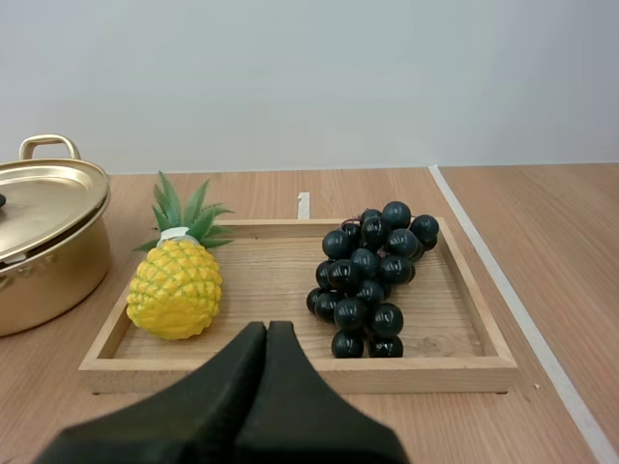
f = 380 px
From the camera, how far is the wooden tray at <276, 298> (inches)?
Close to 11.4 in.
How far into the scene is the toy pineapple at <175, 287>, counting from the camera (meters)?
I'd say 0.227 m.
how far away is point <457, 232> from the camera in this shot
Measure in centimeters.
Point <457, 232> sits about 36.8 cm away.
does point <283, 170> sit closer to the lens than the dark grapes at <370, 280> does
nope
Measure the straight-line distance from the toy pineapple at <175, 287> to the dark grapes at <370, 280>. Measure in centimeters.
roughly 12.3 cm
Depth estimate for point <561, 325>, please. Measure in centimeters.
That's 27.2 cm.
